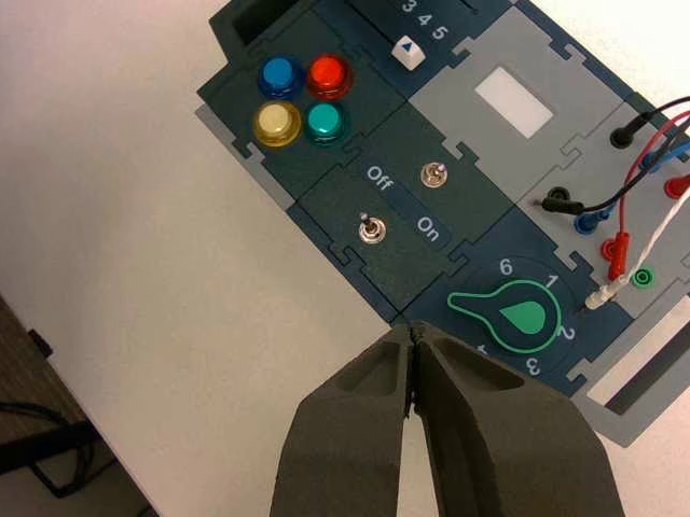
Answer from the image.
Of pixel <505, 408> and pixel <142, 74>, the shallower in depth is pixel <505, 408>.
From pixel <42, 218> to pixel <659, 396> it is 49.8 centimetres.
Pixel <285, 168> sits 30.8 centimetres from the camera.
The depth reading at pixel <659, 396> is 24.9 centimetres.
